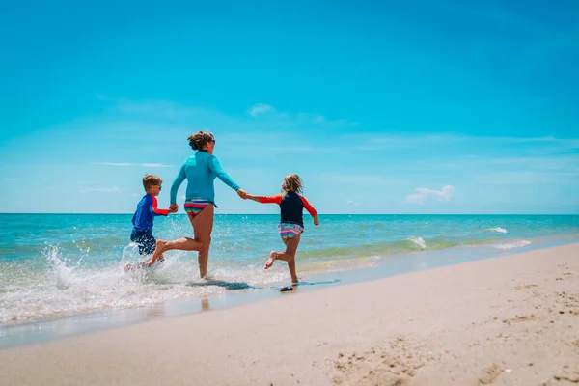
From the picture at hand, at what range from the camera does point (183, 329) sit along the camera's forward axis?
326 cm

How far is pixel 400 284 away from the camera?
536cm

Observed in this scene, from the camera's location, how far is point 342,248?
12602 mm

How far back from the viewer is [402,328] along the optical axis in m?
2.86

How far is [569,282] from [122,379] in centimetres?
471

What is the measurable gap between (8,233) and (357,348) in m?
23.5

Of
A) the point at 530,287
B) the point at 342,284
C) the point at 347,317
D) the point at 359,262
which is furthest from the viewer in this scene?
the point at 359,262

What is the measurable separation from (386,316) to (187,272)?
480 centimetres

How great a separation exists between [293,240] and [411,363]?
13.9ft

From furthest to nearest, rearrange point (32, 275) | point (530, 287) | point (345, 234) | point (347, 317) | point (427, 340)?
point (345, 234) → point (32, 275) → point (530, 287) → point (347, 317) → point (427, 340)

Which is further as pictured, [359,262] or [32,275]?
[359,262]

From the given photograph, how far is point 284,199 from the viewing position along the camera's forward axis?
645 cm

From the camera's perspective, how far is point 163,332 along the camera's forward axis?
10.5ft

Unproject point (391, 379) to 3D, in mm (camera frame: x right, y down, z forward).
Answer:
(544, 997, 2041)

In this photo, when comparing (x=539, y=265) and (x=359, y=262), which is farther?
(x=359, y=262)

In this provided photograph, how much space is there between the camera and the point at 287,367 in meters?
2.33

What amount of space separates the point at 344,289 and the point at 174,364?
10.1 feet

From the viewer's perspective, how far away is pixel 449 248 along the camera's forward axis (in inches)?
514

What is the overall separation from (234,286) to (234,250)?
6039mm

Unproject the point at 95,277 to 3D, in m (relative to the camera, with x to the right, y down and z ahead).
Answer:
(-2.91, 1.26, 5.71)

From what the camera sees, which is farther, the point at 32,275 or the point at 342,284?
the point at 32,275

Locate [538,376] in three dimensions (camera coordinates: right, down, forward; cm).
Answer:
(125, 92, 191)

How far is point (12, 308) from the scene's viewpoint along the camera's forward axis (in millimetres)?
4266
